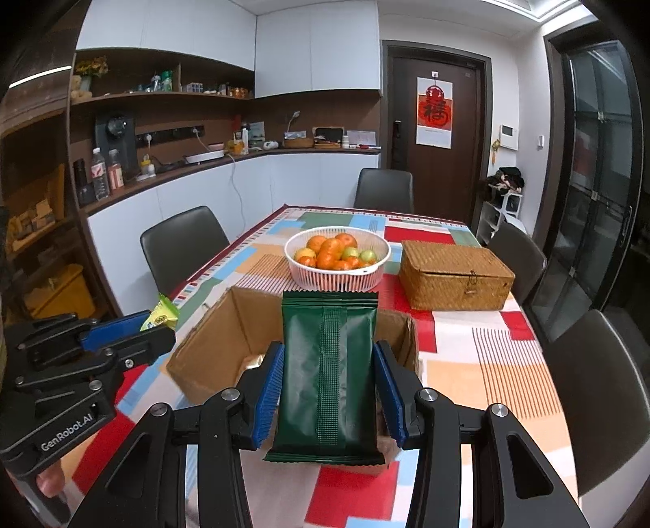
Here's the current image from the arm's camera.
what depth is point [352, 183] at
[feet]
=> 6.1 ft
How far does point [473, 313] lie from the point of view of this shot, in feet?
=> 1.6 ft
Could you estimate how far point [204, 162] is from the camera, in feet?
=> 4.0 ft
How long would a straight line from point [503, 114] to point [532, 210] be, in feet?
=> 3.0 ft
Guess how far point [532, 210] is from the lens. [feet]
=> 4.5 ft
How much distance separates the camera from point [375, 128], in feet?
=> 5.9 ft
